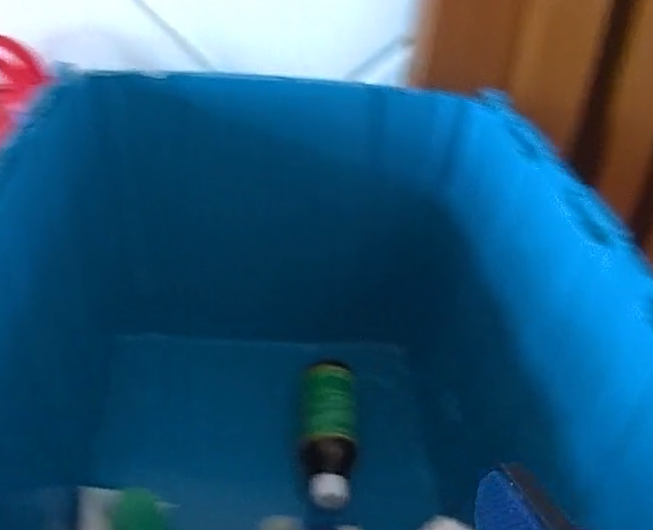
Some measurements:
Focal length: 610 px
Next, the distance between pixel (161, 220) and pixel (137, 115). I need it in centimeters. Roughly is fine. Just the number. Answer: 8
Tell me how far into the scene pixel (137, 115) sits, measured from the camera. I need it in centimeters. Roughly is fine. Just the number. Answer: 36
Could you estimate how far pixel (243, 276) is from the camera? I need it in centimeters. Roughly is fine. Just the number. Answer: 43
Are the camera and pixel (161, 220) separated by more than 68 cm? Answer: No.
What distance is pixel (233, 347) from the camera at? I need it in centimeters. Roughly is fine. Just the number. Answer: 45
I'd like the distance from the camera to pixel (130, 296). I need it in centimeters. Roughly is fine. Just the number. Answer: 43
